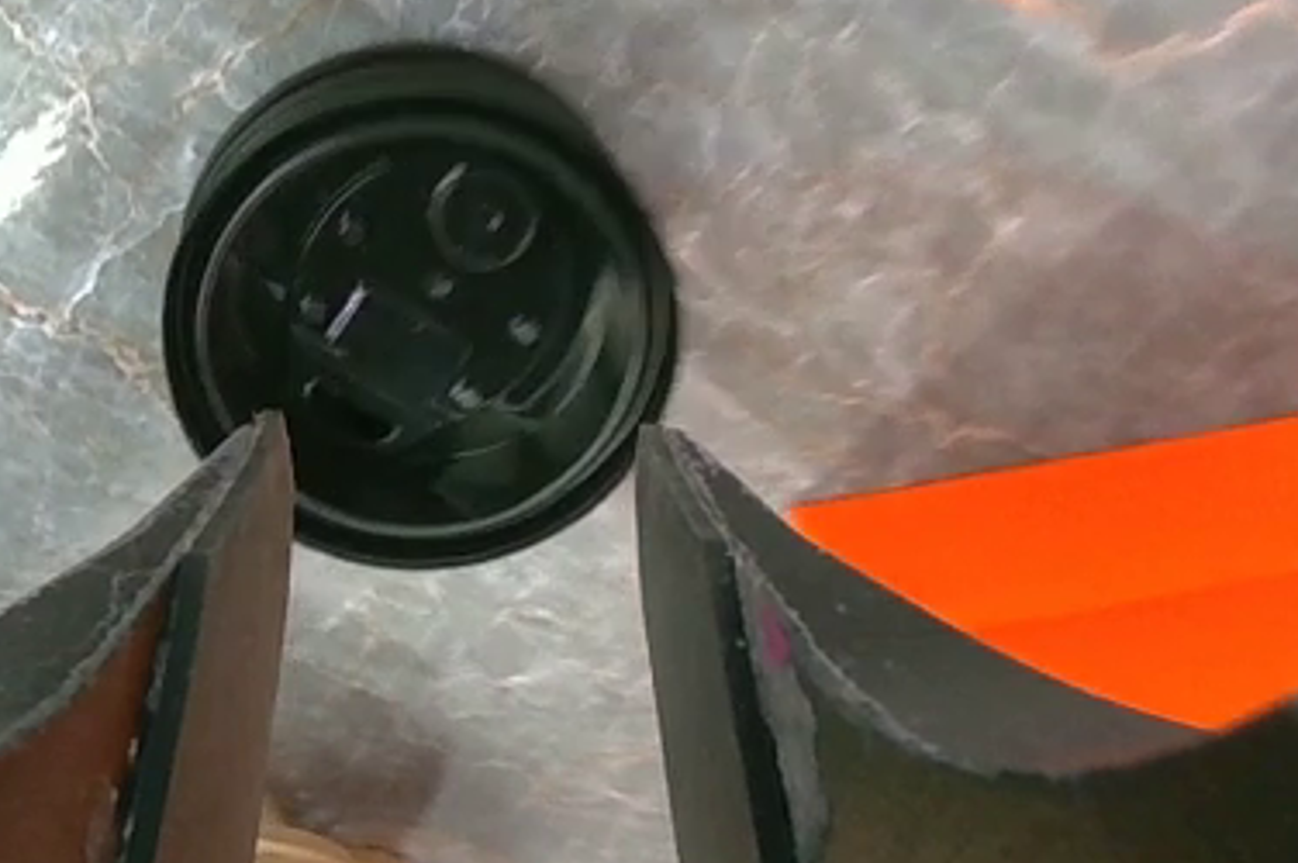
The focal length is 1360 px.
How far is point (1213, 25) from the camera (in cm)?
30.3
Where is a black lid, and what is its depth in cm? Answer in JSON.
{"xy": [422, 270], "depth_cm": 24.1}
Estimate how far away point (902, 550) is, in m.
0.305
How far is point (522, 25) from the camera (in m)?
0.275
